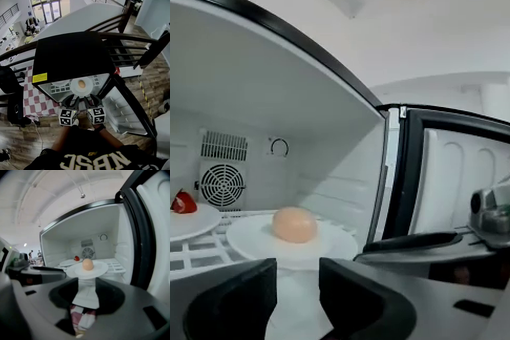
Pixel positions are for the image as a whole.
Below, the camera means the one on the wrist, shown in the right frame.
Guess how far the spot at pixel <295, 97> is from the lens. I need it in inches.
~7.6 in
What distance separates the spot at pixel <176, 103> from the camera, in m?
~0.150 m
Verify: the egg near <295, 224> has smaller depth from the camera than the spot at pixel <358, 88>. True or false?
true
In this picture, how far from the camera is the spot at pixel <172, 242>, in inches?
~3.3 in
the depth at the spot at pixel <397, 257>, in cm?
~11.0 cm
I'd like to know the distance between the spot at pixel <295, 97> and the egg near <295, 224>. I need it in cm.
~15.8 cm
